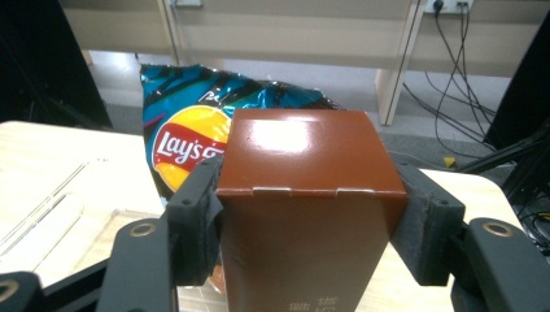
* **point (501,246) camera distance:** 60 mm.
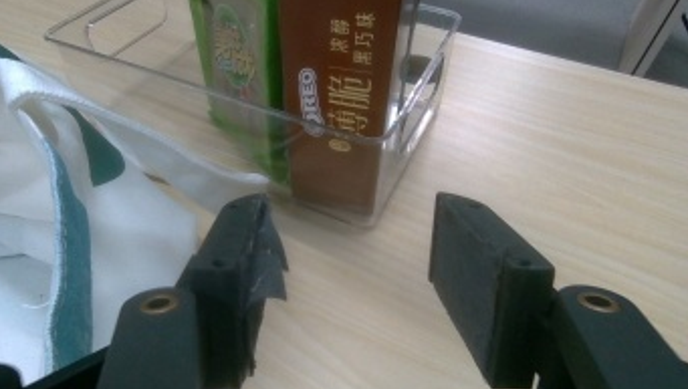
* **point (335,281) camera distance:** 258 mm.
